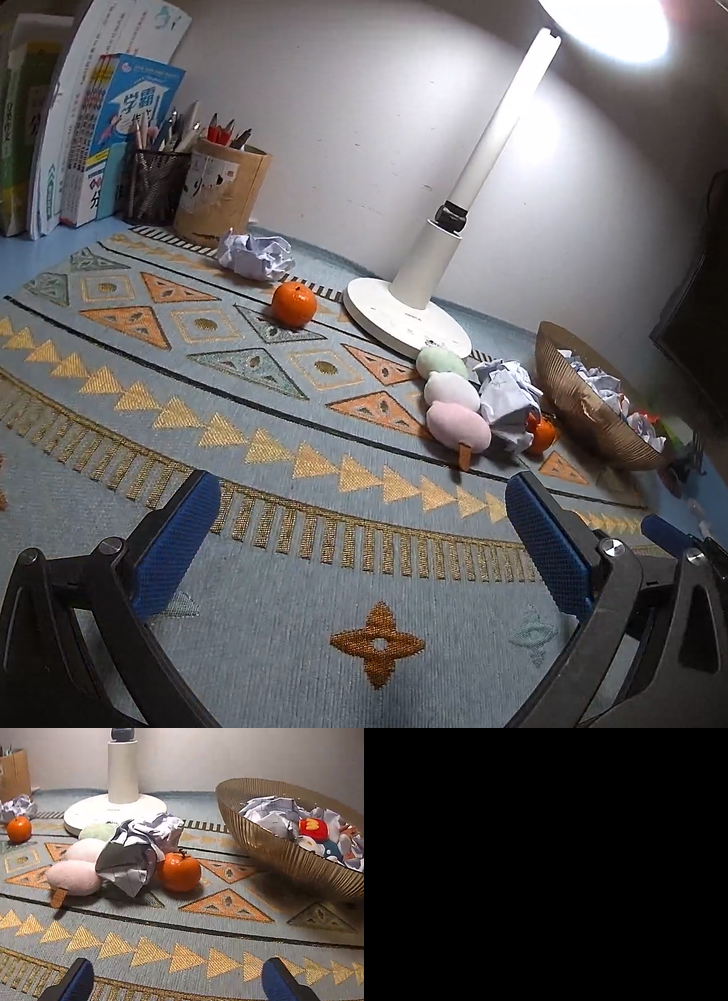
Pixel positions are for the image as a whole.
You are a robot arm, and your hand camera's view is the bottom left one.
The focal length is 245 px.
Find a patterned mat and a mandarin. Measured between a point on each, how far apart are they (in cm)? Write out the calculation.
Patterned mat: at (134, 931), depth ≈ 19.0 cm
Mandarin: at (178, 871), depth ≈ 21.2 cm
Gap in the image plane ≈ 6.1 cm
Depth gap = 21.2 − 19.0 = 2.2 cm
Total distance = √(gap in the image plane² + depth gap²) = √(6.1² + 2.2²) = 6.5 cm
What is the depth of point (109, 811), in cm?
33.2
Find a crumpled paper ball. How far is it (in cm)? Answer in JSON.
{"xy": [134, 856], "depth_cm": 20.7}
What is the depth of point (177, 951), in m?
0.18
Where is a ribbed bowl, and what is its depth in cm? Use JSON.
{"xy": [292, 856], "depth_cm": 17.7}
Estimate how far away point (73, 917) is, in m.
0.20
